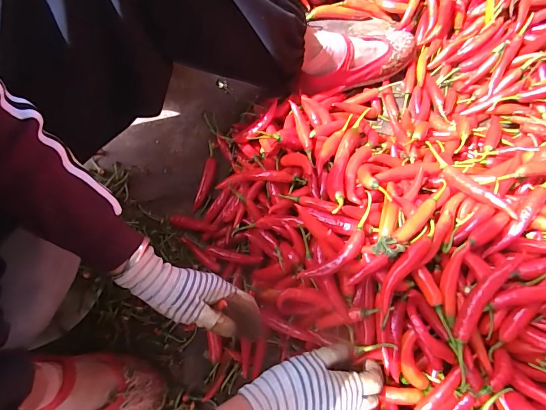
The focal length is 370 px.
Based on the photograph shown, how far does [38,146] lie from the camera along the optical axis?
1.143ft

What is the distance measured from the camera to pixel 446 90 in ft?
2.267

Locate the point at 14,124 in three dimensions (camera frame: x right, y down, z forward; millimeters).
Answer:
(-235, -73, 338)

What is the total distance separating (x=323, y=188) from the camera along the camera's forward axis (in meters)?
0.510

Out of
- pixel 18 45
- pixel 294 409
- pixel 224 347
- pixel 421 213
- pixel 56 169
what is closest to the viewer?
pixel 56 169

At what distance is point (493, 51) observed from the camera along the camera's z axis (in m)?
0.649

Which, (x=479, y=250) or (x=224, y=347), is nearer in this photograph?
(x=479, y=250)

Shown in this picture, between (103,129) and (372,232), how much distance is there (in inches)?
20.46

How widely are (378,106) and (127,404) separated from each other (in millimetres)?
616

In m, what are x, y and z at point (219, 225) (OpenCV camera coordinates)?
(-0.084, 0.033, 0.586)

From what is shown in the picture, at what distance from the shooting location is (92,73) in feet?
2.044

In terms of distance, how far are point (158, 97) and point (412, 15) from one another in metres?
0.504

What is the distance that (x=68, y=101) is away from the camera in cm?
65.4

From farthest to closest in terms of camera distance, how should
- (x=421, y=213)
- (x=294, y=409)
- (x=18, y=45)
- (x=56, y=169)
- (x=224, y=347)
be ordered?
(x=18, y=45) → (x=224, y=347) → (x=421, y=213) → (x=294, y=409) → (x=56, y=169)

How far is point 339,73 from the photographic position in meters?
0.631

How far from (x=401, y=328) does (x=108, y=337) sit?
41.5 cm

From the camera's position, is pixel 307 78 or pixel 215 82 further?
pixel 215 82

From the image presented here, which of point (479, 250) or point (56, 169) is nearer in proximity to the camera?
point (56, 169)

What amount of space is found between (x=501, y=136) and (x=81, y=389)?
2.393 ft

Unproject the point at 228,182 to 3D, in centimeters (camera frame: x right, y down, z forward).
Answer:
(-6.8, -3.5, 56.4)

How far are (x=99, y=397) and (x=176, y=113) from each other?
1.532 feet

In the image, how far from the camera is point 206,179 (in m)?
0.615

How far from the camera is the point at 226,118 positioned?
2.193ft
